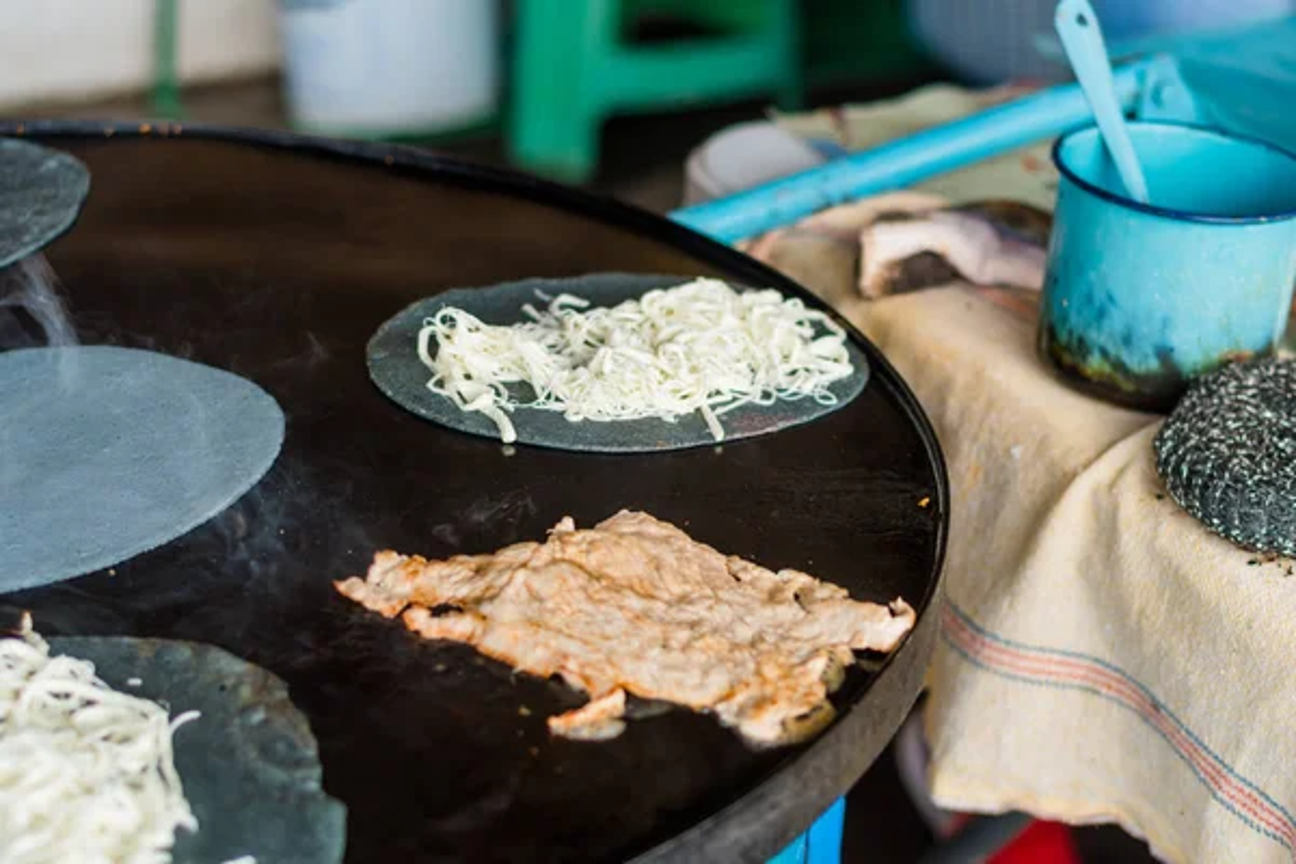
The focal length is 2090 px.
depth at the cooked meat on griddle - 75.8 cm
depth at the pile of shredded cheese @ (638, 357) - 88.6 cm
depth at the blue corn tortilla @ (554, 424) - 86.8 cm
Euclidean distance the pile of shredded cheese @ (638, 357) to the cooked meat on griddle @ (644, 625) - 16.4 cm
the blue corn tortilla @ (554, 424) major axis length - 20.3 cm
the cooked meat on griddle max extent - 20.2 cm
